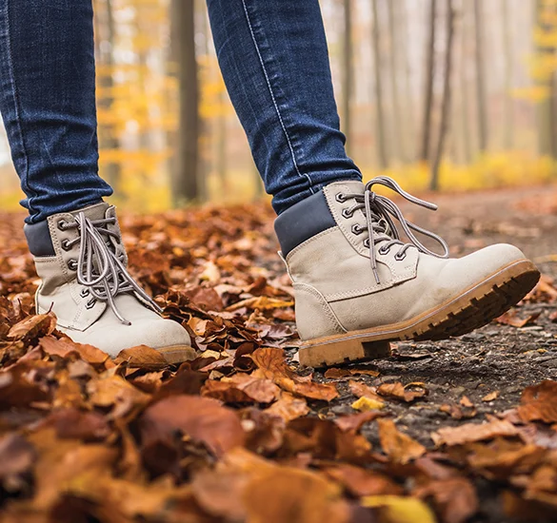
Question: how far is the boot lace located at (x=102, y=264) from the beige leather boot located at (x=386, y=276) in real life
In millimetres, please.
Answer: Just about 323 mm.

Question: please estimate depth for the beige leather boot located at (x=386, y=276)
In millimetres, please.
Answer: 1010 mm.

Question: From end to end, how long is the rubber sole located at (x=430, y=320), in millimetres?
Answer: 272 mm or so.

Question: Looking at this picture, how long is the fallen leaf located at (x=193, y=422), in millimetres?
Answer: 85 mm, roughly.

